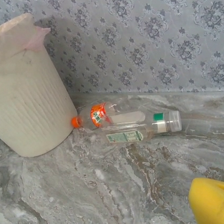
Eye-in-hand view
How much do the fingers need to go left or right to get in line with the bin at (15,105)? Reply in plain English. Answer: The TCP must translate sideways to align with the bin at (15,105), by 15.2 cm to the left.
how much further forward from the gripper tips to the bin at (15,105)
Reply in plain English. Answer: The fingertips would draw even with the bin at (15,105) after a forward move of 35.1 cm.
